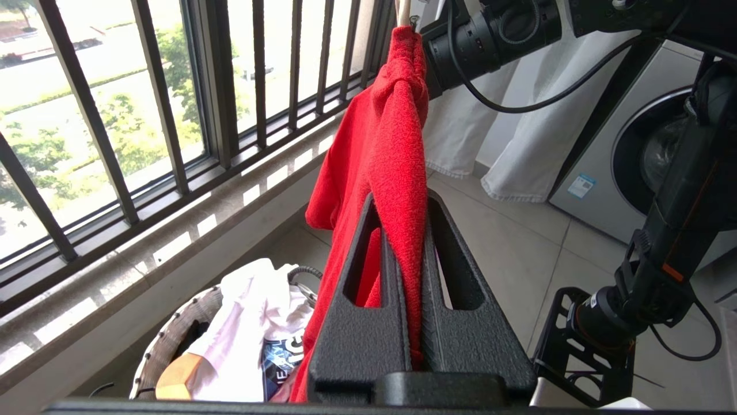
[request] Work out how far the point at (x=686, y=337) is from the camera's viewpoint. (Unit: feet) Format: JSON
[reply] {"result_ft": 4.4}
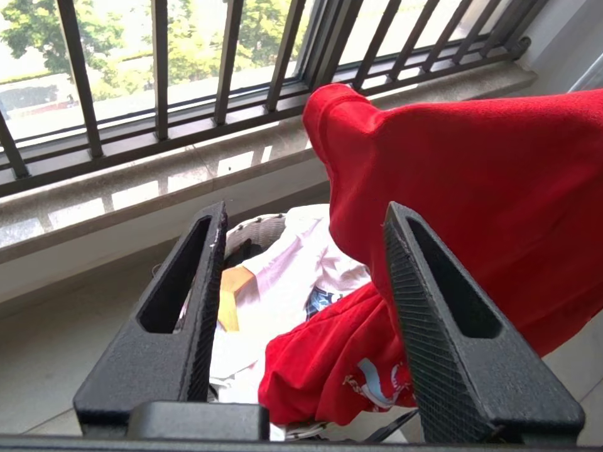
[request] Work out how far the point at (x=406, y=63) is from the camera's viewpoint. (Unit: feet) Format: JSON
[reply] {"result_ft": 3.8}
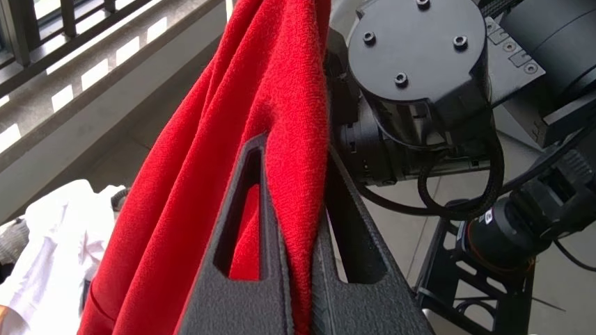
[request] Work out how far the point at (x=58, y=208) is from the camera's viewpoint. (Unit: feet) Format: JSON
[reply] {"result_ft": 2.2}
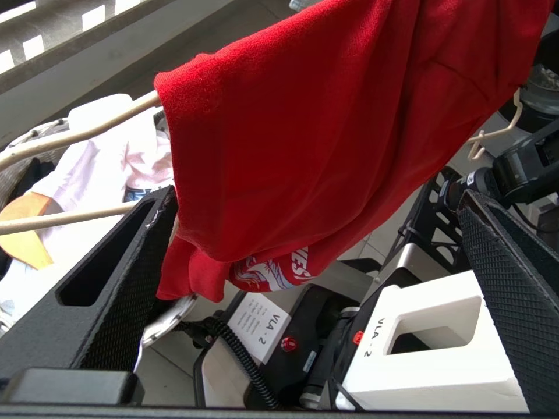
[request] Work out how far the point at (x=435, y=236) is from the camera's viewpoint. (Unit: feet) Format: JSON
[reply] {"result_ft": 2.2}
